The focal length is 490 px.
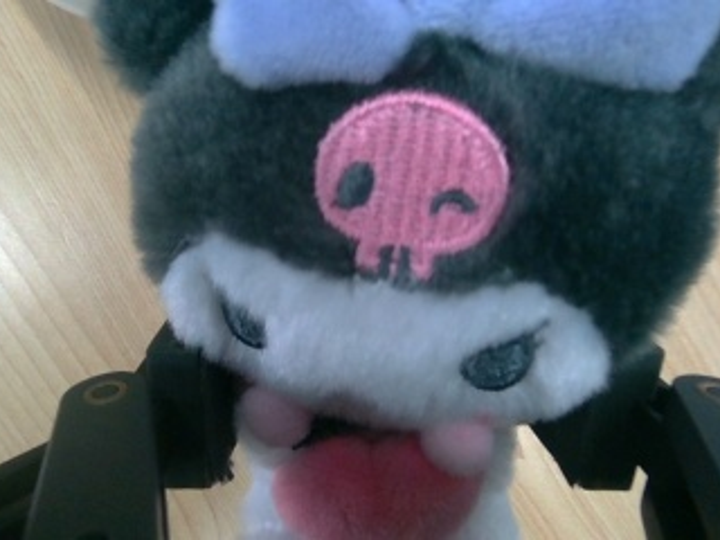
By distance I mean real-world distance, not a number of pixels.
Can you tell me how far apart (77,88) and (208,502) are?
0.699ft

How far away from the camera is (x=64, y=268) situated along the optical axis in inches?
9.02

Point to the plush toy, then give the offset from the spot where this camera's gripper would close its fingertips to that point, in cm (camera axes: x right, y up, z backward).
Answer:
[397,257], offset (0.2, 1.0, 5.1)

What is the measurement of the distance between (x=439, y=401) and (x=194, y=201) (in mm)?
43

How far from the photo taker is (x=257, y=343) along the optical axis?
0.07 meters

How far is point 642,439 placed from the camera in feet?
0.25

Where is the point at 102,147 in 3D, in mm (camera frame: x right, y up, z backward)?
(-124, 59, -227)

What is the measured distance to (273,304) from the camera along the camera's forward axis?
0.07 metres

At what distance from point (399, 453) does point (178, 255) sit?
1.67 inches

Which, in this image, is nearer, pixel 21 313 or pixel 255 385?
pixel 255 385

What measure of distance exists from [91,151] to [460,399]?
225 mm

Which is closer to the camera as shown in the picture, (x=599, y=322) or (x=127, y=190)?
(x=599, y=322)

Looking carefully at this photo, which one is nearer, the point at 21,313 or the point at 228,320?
the point at 228,320

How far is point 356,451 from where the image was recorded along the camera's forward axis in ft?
0.24

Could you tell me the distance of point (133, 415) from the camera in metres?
0.06

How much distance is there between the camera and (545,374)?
6.7 cm

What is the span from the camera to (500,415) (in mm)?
71

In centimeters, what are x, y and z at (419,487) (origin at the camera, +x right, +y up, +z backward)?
(0.8, -3.1, -7.0)
